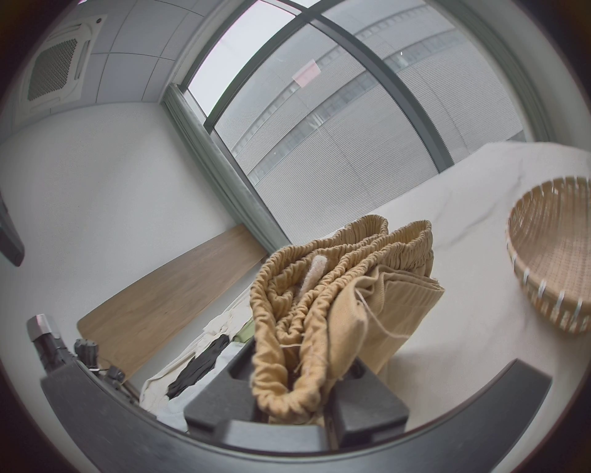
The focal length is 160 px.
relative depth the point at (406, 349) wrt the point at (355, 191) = -90.6 centimeters.
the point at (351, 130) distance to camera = 94.8 centimeters.
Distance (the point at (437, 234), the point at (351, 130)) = 93.7 centimeters.
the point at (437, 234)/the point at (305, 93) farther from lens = The point at (305, 93).
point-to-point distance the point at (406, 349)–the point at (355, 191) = 107.5 centimeters.
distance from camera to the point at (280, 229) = 149.0 centimeters.
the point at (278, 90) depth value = 97.6 centimeters.
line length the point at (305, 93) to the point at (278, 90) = 23.5 centimeters.
